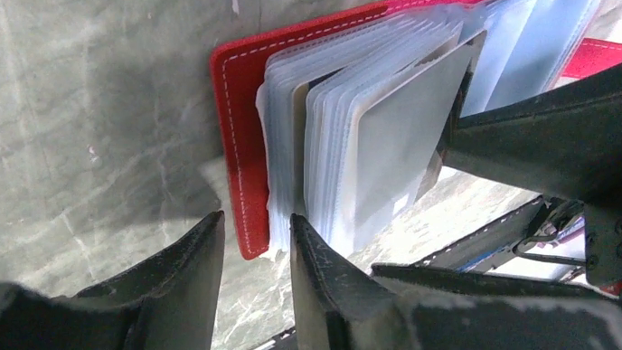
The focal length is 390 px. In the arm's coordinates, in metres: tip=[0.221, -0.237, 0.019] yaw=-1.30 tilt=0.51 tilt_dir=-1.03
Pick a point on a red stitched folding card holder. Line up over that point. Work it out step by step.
Red stitched folding card holder: at (238, 60)
Going straight down, the gripper lands at: (250, 210)
Error right in the picture ≈ -0.002 m
Error up in the picture ≈ 0.064 m
Picture right, in the arm's axes = (cos(yaw), sin(yaw)) = (cos(-1.30), sin(-1.30)) = (0.267, -0.964)
Picture up, in the arm's axes = (-sin(yaw), cos(yaw)) = (0.964, 0.267)
Move = error right × picture right + error up × picture up = -0.002 × (0.267, -0.964) + 0.064 × (0.964, 0.267) = (0.061, 0.019) m
New position = tip + move = (0.221, -0.237) + (0.061, 0.019) = (0.282, -0.218) m
Distance to move = √(0.061² + 0.019²) = 0.064 m
Lined up to begin with (within 0.02 m)? 0.064 ≥ 0.02, so no
